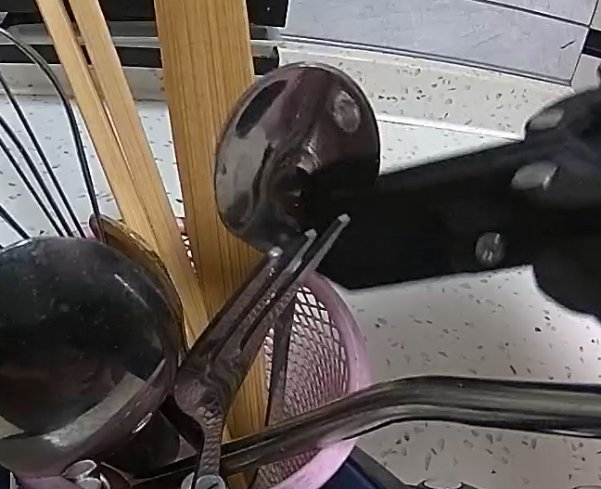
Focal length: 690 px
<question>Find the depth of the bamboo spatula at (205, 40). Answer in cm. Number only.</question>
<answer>15.2</answer>
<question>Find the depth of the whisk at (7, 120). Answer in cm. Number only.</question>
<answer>37.1</answer>
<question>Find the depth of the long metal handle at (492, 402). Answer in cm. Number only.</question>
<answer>9.8</answer>
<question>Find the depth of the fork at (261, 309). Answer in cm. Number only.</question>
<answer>12.6</answer>
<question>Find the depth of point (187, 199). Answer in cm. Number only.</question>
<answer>15.9</answer>
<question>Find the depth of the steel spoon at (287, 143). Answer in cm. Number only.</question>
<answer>11.9</answer>
